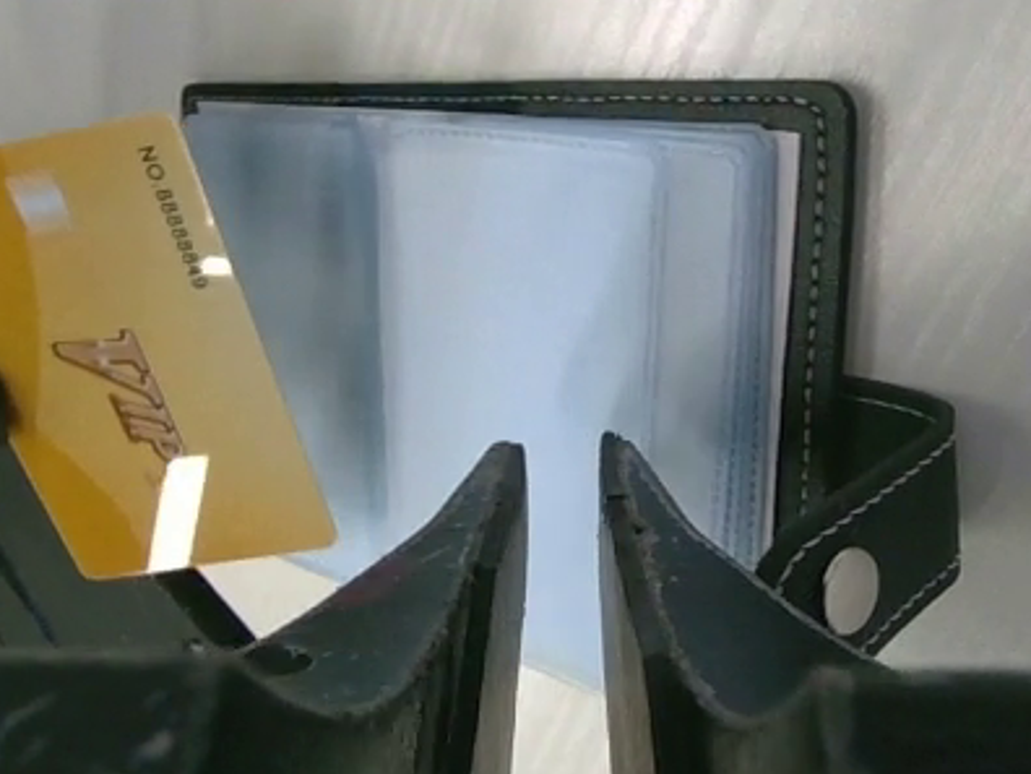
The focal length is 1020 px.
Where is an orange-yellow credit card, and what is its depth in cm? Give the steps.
Position in the image: (71, 256)
Opposite edges: (23, 141), (188, 564)
Apparent size = sqrt((188 - 23)^2 + (564 - 141)^2) = 454 px
Actual size: about 8.2 cm
Depth = focal length * actual size / apparent size = 1020 * 8.2 / 454 = 18.4 cm
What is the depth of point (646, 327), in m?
0.159
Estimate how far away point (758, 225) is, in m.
0.142
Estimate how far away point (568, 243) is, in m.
0.165
